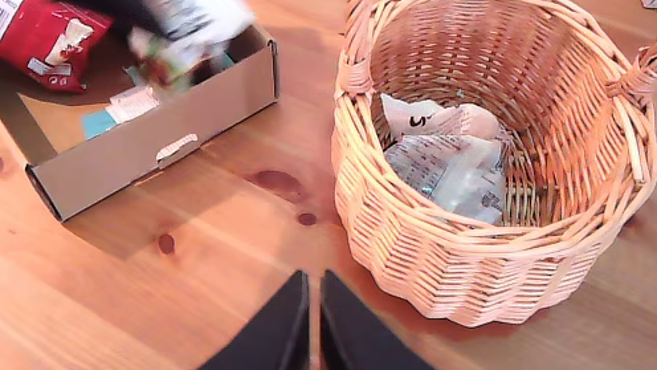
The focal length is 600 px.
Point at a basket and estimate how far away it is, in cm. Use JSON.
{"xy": [500, 44], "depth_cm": 43.5}
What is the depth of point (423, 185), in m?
0.392
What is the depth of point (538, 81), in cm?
43.5
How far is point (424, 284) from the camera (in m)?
0.346
